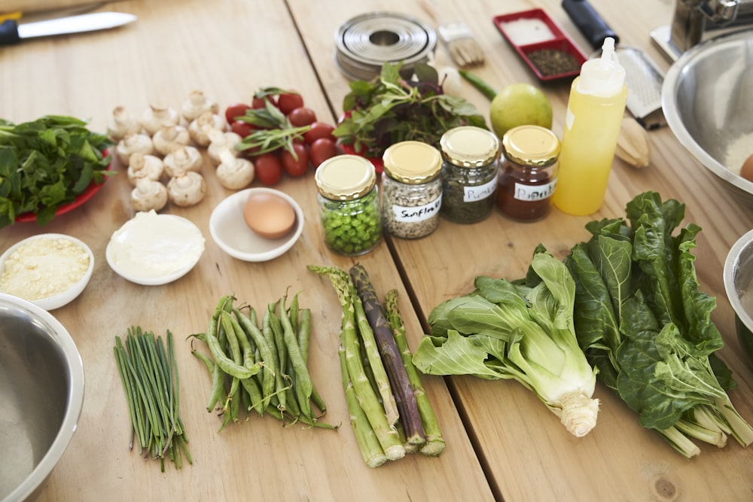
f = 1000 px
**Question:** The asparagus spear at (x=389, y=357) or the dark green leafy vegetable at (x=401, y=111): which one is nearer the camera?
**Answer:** the asparagus spear

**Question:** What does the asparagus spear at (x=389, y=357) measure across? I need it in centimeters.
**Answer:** 1.8cm

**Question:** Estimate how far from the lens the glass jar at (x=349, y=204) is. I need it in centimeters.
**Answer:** 110.3cm

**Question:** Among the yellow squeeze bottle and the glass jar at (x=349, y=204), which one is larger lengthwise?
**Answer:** the yellow squeeze bottle

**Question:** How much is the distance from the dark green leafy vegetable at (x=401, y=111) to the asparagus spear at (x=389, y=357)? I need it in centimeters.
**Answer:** 33.9cm

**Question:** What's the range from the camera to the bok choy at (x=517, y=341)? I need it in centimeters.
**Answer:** 98.4cm

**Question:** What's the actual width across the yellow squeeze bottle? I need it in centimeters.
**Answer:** 5.9cm

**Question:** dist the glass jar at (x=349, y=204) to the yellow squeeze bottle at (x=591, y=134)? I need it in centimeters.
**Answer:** 28.4cm

